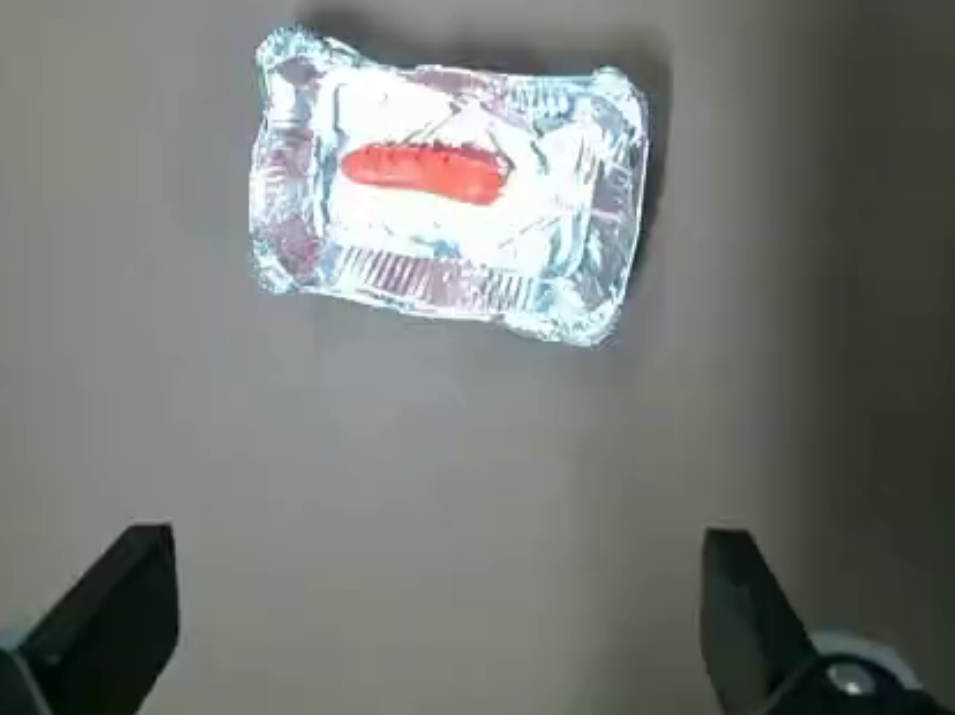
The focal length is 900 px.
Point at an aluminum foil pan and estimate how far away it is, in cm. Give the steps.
Position in the image: (425, 192)
Opposite edges: (252, 161), (640, 213)
Size in pixels = sqrt((640 - 252)**2 + (213 - 161)**2) = 391 px
Physical size ~ 23.0 cm
Depth = focal length * physical size / size in pixels = 900 * 23.0 / 391 = 52.9 cm
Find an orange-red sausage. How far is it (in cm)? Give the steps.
Position in the image: (471, 176)
Opposite edges: (348, 152), (505, 182)
Size in pixels = sqrt((505 - 348)**2 + (182 - 152)**2) = 160 px
Physical size ~ 9.7 cm
Depth = focal length * physical size / size in pixels = 900 * 9.7 / 160 = 54.6 cm
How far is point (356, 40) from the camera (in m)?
0.544
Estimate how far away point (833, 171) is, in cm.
52.7
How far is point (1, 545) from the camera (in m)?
0.665
